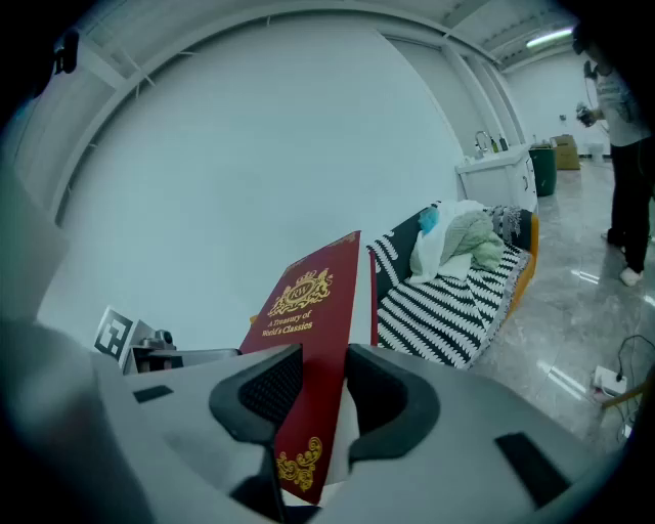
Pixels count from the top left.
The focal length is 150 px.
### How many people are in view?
There is one person in view.

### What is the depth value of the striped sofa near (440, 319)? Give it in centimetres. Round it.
Approx. 51 cm

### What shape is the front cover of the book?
Rectangular

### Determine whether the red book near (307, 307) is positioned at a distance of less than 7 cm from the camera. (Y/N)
N

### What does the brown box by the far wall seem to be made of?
Cardboard

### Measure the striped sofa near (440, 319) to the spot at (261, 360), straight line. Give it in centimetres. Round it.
Approx. 66 cm

